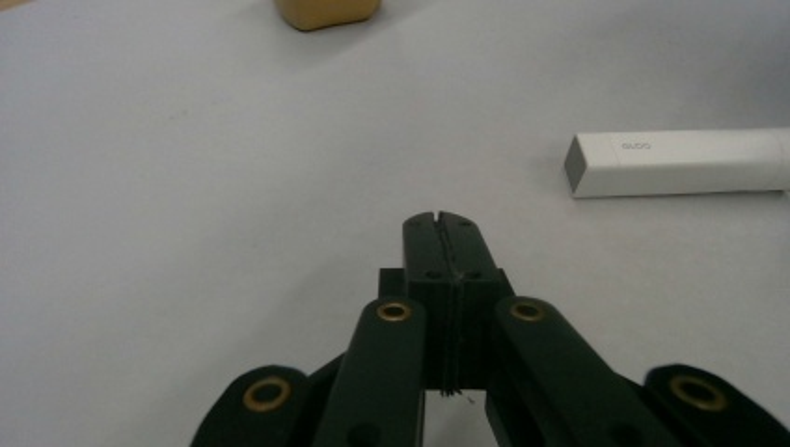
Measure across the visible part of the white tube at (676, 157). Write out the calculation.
True span ≈ 2.5 cm
Endpoints: (676, 130), (678, 193)
Apparent span = sqrt((678 - 676)^2 + (193 - 130)^2) = 63 px
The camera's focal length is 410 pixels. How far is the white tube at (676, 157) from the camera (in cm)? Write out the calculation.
Depth = focal length * true span / apparent span = 410 * 2.5 / 63 = 16.3 cm
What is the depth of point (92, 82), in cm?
21.4
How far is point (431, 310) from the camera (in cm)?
7.7
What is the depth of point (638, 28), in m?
0.239
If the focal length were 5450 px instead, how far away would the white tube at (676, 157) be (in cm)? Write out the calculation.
Depth = focal length * true span / apparent span = 5450 * 2.5 / 63 = 216.3 cm
